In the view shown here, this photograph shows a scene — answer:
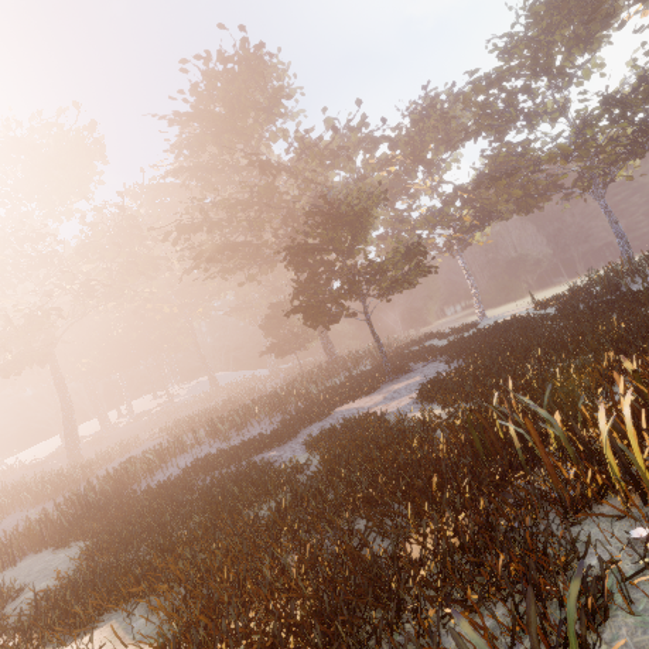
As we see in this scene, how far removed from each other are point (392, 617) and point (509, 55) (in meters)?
32.9

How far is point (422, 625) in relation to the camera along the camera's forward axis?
4.41 m

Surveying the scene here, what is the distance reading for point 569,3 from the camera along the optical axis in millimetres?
26031

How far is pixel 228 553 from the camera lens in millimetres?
7899

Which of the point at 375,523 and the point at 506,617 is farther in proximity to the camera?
the point at 375,523

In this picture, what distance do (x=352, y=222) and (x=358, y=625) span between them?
57.2 ft

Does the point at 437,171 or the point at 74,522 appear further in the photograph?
the point at 437,171

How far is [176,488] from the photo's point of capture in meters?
14.5

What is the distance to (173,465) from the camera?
70.4 ft

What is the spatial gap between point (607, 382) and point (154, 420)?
5497 cm

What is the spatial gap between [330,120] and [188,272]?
17.9m

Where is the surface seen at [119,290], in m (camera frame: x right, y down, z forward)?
(-21.31, -3.63, 45.02)

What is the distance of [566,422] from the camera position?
757cm

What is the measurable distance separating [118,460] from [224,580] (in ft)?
117

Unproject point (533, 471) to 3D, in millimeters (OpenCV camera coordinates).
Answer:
(2835, 1967, 6755)

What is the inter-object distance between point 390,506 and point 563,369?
21.3 ft

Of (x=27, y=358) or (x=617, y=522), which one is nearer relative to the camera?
(x=617, y=522)

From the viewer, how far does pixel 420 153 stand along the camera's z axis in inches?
1526

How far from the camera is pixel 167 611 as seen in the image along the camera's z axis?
22.2 feet

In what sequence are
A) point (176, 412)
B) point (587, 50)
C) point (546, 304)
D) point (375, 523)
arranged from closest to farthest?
point (375, 523), point (546, 304), point (587, 50), point (176, 412)

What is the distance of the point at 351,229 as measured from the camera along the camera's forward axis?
67.1 feet

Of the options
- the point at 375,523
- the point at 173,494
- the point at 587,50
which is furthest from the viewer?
the point at 587,50

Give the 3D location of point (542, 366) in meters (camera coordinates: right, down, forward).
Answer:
(5.75, 1.04, 12.83)
